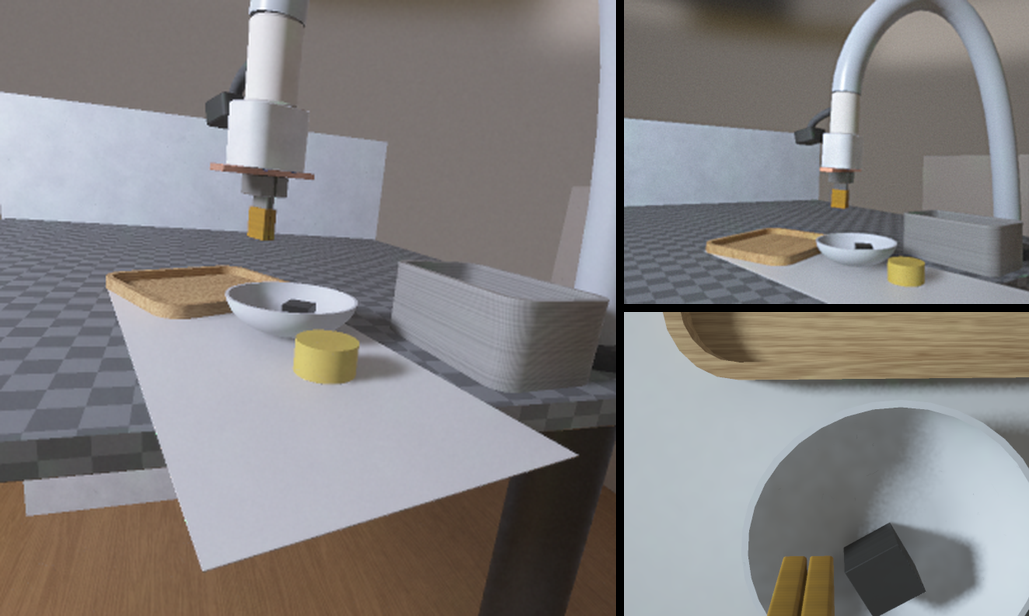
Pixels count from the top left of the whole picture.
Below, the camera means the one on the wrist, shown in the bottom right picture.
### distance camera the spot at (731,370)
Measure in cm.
about 18.1 centimeters

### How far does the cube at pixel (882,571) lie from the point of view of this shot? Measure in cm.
about 18.3 centimeters

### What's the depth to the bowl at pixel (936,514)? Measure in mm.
about 206 millimeters

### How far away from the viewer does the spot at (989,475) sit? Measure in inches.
about 7.3 inches

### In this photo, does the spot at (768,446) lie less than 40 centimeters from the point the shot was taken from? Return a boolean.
true

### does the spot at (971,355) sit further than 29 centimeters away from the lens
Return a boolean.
false

